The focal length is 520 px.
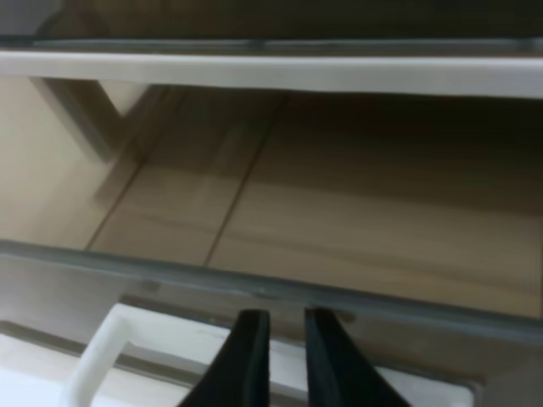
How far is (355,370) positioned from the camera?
0.088 m

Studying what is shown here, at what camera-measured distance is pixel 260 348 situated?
100mm

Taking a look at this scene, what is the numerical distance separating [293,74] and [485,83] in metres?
0.054

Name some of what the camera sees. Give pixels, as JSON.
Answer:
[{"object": "handle", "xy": [106, 351]}]

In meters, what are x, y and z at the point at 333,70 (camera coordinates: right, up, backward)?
(0.017, 0.039, -0.152)

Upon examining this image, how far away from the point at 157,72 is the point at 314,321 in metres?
0.107

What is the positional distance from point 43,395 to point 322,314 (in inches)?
7.23

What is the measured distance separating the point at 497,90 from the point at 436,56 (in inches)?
0.73

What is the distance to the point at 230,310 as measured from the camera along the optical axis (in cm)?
13.1

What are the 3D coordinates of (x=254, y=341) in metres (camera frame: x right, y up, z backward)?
(-0.004, -0.026, -0.099)

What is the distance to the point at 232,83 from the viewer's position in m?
0.169

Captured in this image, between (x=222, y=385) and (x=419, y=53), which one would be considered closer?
(x=222, y=385)

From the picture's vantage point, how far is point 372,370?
8.9cm

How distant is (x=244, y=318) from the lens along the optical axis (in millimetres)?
110

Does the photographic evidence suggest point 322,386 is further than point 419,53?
No

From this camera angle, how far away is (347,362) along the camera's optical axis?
91 millimetres

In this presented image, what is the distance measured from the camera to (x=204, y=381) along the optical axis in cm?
8.7
